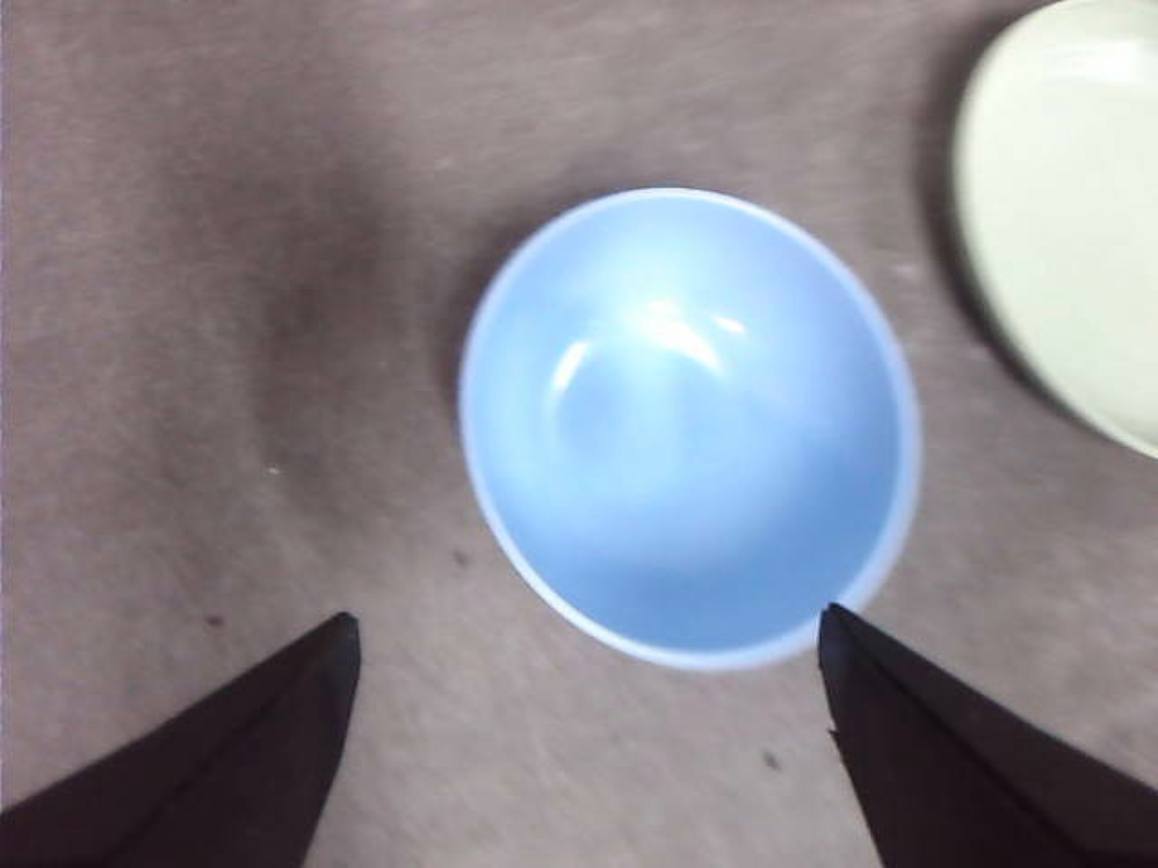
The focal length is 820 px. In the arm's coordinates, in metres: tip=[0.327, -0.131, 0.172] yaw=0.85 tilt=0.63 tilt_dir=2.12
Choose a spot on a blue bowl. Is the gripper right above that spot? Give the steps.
Blue bowl: pixel (690, 407)
Where the gripper would land: (500, 636)
Offset right in the picture ≈ 0.062 m
Offset up in the picture ≈ 0.075 m
Picture right, in the arm's axes = (cos(yaw), sin(yaw)) = (cos(0.85), sin(0.85)) = (0.660, 0.751)
Picture up, in the arm's axes = (-sin(yaw), cos(yaw)) = (-0.751, 0.660)
Move = offset right · picture right + offset up · picture up = 0.062 · (0.660, 0.751) + 0.075 · (-0.751, 0.660) = (-0.015, 0.096) m
New position = tip + move = (0.327, -0.131) + (-0.015, 0.096) = (0.312, -0.035) m
Distance to move = √((-0.015)² + 0.096²) = 0.097 m
Lined up (within 0.02 m)? 0.097 ≥ 0.02, so no
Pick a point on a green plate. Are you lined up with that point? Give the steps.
Green plate: pixel (1055, 145)
Where the gripper would land: (500, 636)
Offset right in the picture ≈ 0.227 m
Offset up in the picture ≈ 0.199 m
Picture right, in the arm's axes = (cos(yaw), sin(yaw)) = (cos(0.85), sin(0.85)) = (0.660, 0.751)
Picture up, in the arm's axes = (-sin(yaw), cos(yaw)) = (-0.751, 0.660)
Move = offset right · picture right + offset up · picture up = 0.227 · (0.660, 0.751) + 0.199 · (-0.751, 0.660) = (0.000, 0.302) m
New position = tip + move = (0.327, -0.131) + (0.000, 0.302) = (0.327, 0.171) m
Distance to move = √(0.000² + 0.302²) = 0.302 m
Lined up (within 0.02 m)? 0.302 ≥ 0.02, so no
